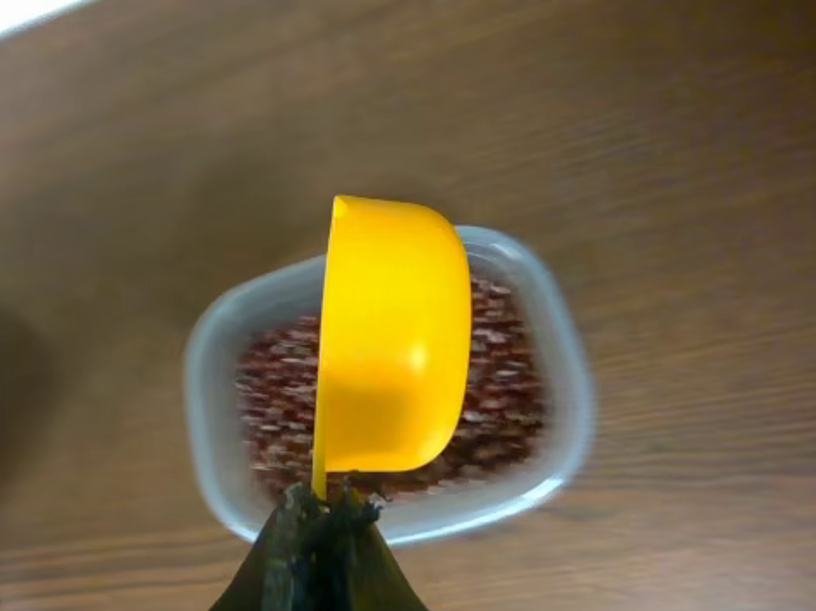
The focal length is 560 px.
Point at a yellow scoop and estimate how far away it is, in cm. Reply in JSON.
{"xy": [397, 309], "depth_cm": 10.7}
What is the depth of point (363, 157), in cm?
33.6
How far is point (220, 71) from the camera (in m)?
0.38
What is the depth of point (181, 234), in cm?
35.3
